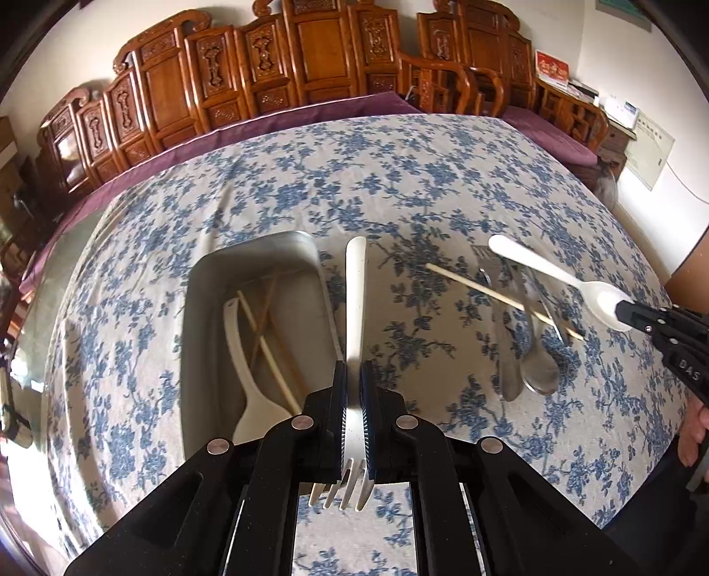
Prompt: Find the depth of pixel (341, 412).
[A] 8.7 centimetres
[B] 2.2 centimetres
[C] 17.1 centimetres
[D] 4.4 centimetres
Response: A

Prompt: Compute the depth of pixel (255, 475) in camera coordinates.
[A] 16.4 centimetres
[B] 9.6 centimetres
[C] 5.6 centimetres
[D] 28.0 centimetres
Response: C

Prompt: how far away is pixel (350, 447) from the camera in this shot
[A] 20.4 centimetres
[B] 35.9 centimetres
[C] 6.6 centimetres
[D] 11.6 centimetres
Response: D

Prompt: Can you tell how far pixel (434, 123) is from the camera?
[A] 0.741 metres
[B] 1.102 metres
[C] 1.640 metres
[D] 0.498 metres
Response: D

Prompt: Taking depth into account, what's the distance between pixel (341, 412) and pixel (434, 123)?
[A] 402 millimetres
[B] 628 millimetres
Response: B

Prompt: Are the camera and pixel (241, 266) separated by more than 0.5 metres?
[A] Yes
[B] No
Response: B

